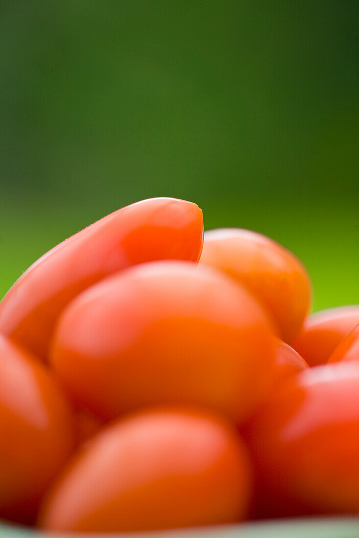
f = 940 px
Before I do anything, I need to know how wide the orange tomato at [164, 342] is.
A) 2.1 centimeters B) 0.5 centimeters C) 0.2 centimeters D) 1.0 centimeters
A
